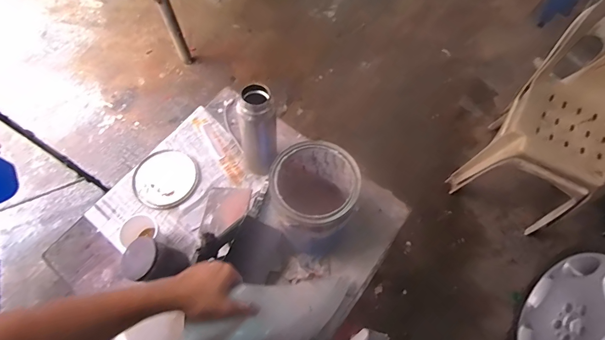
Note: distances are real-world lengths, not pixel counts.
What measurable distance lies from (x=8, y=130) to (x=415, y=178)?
6.555ft

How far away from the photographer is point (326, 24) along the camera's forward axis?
206.5 cm

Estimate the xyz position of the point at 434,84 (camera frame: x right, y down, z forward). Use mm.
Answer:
(727, -476, 1910)

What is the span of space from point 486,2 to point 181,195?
2233 millimetres

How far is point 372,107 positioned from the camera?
6.112 ft

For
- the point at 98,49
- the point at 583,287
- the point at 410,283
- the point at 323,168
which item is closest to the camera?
the point at 323,168

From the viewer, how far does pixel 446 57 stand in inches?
77.51

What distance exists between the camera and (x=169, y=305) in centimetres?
49.1

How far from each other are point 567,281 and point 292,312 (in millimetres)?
1159

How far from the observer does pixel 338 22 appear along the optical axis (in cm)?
207.9

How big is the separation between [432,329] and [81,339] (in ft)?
4.368

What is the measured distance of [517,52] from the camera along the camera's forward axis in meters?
2.001

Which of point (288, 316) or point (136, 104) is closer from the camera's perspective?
point (288, 316)

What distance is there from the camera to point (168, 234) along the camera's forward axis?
0.792m

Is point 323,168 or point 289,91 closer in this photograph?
point 323,168

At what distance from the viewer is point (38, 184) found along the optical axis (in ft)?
5.481

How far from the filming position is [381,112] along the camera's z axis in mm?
1854

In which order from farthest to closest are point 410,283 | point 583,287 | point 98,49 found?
1. point 98,49
2. point 410,283
3. point 583,287

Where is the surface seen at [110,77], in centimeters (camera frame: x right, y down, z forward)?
(-104.8, -50.9, 189.1)

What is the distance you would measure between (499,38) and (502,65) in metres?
0.190

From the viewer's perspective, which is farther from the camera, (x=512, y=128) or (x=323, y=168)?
(x=512, y=128)

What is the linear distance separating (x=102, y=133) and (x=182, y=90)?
463 millimetres

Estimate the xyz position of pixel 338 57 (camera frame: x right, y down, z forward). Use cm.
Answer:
(20.4, -63.5, 195.5)
